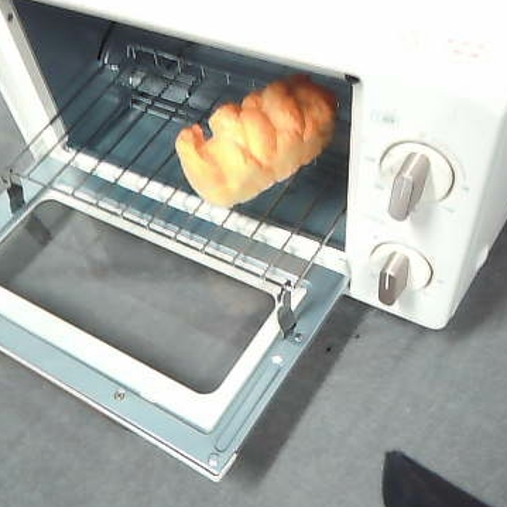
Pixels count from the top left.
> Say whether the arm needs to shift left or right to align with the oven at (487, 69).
right
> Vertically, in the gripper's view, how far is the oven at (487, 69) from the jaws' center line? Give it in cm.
7.3 centimetres up
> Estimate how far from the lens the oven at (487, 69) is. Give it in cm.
27.3 centimetres
